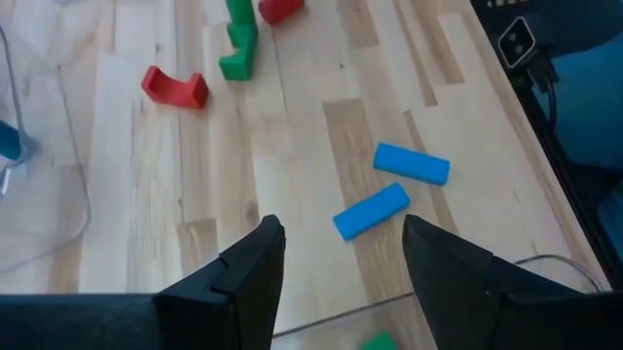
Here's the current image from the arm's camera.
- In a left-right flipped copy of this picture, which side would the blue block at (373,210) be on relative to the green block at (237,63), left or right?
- Left.
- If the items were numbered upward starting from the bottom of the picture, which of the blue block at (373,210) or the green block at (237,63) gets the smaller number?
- The blue block.
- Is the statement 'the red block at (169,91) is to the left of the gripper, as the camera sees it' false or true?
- True.
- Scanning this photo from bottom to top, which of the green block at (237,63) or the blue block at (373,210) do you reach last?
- The green block.
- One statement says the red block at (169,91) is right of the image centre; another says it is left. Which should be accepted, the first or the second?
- The second.
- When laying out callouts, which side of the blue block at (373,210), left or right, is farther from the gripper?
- Right.
